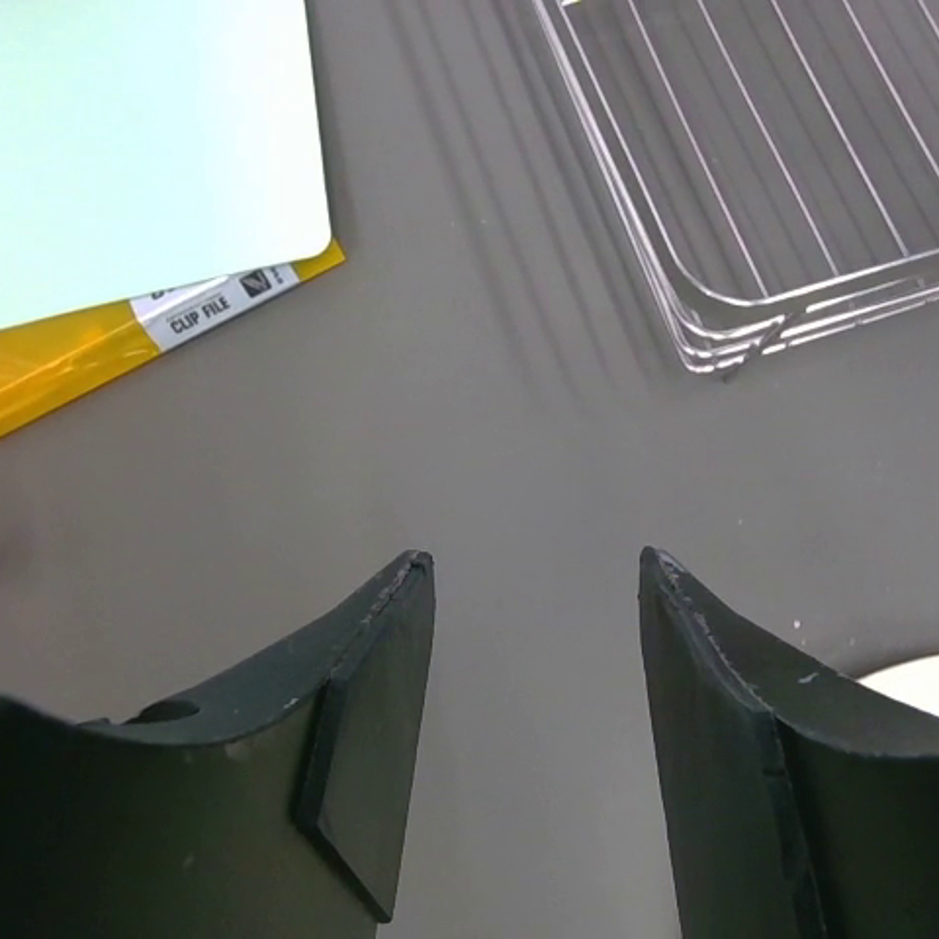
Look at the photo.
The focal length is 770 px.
Is it a move to the right to line the TCP up with the dish rack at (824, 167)? (Y/N)
Y

Give me the range from the camera to the dish rack. Answer in a sentence.
Seen from the camera, the dish rack lies at a depth of 345 mm.

